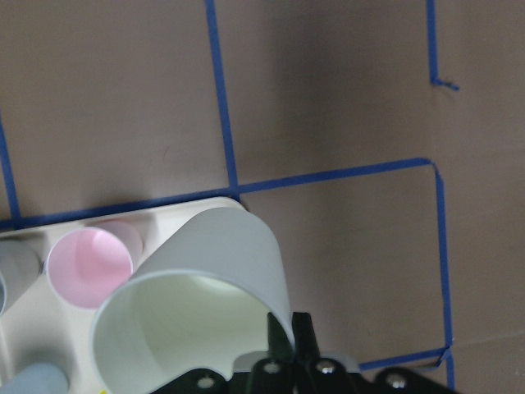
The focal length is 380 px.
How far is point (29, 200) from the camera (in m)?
0.41
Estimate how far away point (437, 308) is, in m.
0.47
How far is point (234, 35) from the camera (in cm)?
40.6
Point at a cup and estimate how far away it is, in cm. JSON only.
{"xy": [93, 258], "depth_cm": 40.7}
